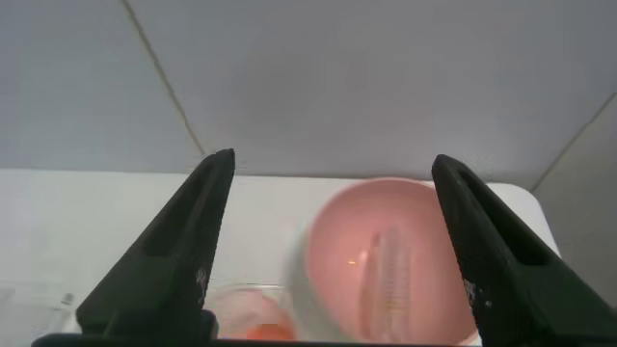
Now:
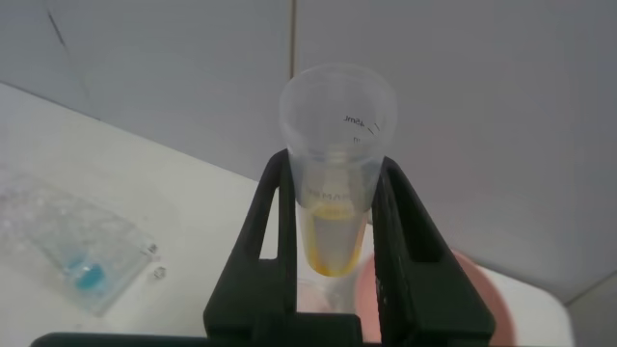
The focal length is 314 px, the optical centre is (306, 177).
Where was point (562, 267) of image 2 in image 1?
[522, 152]
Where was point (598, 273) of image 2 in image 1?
[558, 146]
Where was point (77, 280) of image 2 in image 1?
out of view
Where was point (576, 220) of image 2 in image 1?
[527, 97]
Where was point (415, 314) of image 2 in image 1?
on the gripper
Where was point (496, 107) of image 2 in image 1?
out of view
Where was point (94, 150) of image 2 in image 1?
out of view
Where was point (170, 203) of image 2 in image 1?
[74, 236]
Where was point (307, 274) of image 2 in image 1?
[258, 259]
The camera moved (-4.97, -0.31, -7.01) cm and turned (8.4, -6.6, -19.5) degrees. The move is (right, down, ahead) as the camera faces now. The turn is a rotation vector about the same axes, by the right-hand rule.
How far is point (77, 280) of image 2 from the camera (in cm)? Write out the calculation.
In image 1: out of view, so can't triangulate
Depth ≈ 37.3 cm
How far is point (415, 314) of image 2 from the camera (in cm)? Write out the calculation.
In image 1: it moves with the camera, so can't triangulate
Depth ≈ 6.7 cm
